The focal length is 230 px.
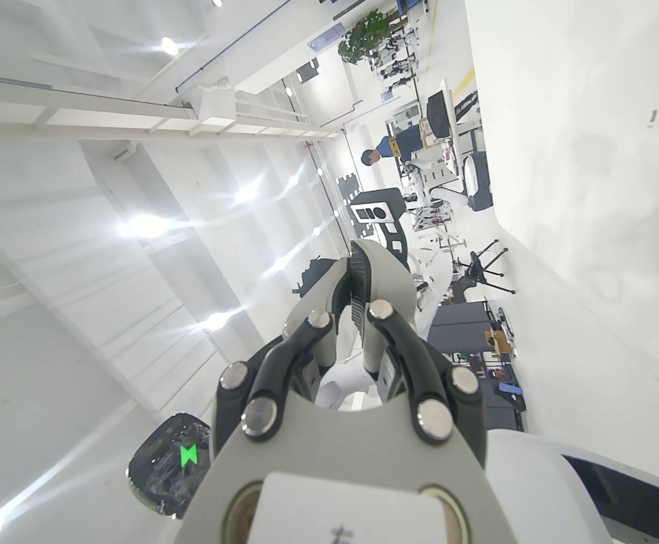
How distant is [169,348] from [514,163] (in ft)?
14.862

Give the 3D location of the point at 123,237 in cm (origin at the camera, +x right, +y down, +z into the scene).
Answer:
(-313.2, -23.9, 319.7)

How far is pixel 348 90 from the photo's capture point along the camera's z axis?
6.369 meters

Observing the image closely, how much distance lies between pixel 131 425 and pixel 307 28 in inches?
239.74

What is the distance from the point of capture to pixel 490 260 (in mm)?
3188

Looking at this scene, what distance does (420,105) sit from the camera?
19.006 ft

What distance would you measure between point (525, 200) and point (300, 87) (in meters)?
7.938

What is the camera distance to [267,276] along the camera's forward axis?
17.207 feet

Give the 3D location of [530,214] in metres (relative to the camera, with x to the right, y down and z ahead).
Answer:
(0.334, -0.074, 0.423)

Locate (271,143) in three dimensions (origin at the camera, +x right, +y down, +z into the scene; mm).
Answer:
(-2055, -2925, 6060)

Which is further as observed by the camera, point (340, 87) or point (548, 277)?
point (340, 87)

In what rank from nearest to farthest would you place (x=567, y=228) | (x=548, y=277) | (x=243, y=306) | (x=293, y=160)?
(x=567, y=228) → (x=548, y=277) → (x=243, y=306) → (x=293, y=160)

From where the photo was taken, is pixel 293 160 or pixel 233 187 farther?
pixel 293 160

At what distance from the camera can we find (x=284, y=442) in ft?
0.209

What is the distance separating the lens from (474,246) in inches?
168.18

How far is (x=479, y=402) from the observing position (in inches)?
2.84

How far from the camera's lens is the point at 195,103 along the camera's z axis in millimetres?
3669

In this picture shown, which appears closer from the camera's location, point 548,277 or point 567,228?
point 567,228

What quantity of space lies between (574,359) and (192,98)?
562.6 cm

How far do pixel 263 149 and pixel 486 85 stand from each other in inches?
249.10

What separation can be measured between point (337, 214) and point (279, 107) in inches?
137.33

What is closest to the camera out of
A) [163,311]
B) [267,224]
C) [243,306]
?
[163,311]

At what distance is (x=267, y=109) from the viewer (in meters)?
5.720
